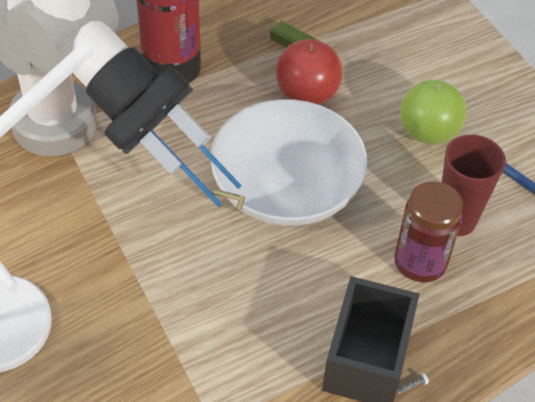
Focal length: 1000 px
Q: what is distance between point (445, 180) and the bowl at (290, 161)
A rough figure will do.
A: 205 mm.
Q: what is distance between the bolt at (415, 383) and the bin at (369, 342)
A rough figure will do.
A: 66 mm.
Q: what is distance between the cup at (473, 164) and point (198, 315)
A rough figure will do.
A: 351 mm.
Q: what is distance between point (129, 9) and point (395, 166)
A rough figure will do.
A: 531 mm.
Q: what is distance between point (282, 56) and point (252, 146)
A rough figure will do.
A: 121 mm.
